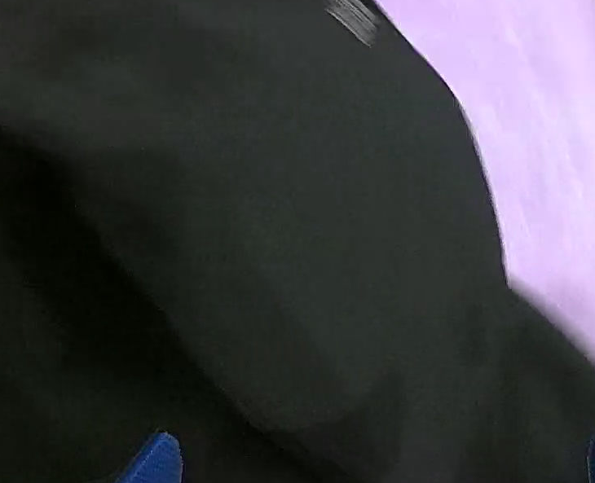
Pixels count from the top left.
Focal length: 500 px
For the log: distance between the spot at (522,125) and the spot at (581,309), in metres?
Roughly 0.199 metres in a straight line.
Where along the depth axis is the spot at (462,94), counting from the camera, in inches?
Estimated at 15.2 inches.
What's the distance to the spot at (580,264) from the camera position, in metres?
Approximately 0.457 metres.
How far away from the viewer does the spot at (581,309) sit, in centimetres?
About 45.1 centimetres from the camera.
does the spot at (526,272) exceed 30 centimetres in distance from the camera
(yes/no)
Yes
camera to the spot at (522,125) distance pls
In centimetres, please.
I'd say 42.8 centimetres.
